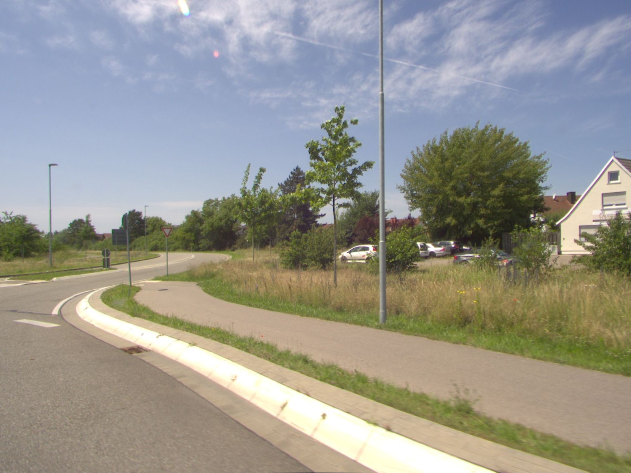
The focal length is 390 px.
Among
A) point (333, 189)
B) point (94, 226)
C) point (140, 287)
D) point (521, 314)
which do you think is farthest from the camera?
point (94, 226)

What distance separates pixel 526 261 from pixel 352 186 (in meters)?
5.87

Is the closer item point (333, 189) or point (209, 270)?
point (333, 189)

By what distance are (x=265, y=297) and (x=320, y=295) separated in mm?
2113

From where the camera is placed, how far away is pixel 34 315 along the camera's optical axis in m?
8.98

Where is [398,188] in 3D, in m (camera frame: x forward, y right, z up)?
(43.41, 9.30, 5.14)

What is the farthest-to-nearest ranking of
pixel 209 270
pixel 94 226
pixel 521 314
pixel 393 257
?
1. pixel 94 226
2. pixel 209 270
3. pixel 393 257
4. pixel 521 314

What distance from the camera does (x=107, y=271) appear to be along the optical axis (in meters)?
25.7

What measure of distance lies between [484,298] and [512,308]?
4.55 feet

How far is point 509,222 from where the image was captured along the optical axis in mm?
40831

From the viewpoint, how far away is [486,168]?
40440 millimetres

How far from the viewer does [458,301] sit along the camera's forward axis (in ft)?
25.3

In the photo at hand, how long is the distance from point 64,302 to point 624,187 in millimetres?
40123

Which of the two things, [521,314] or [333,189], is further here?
[333,189]

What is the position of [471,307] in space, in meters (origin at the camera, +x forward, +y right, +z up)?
(7.41, 3.00, -1.31)

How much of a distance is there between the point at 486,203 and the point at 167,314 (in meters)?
36.6

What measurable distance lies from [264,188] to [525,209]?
28.4m

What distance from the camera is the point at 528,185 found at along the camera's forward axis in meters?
38.6

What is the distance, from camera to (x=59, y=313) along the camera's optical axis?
30.5 ft

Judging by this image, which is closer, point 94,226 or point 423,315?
point 423,315

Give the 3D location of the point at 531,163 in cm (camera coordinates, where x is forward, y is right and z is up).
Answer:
(3940, 2189, 707)

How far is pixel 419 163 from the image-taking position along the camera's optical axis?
42282 millimetres

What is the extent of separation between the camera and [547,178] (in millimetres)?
39577
